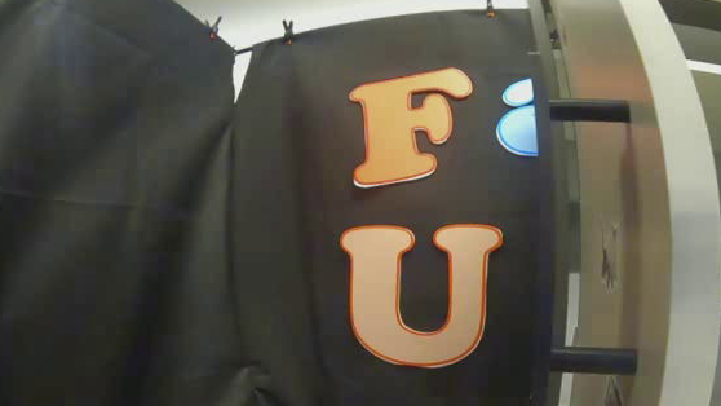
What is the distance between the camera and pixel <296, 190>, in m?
0.928

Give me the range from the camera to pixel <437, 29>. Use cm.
94.3

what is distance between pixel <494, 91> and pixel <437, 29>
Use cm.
27.3

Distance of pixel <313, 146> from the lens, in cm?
94.3

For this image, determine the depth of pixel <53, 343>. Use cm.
43.2

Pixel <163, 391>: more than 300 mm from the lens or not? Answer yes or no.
Yes

